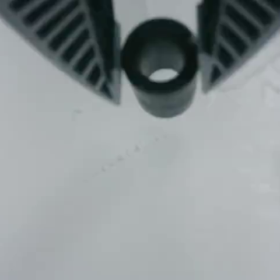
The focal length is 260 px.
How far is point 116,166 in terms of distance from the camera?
0.201m

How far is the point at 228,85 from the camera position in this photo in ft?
0.628

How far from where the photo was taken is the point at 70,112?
21.0cm

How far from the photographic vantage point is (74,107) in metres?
0.210

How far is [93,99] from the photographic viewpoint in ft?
0.683

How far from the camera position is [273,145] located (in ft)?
0.604

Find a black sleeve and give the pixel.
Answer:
(157, 104)

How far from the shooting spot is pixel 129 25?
0.679ft
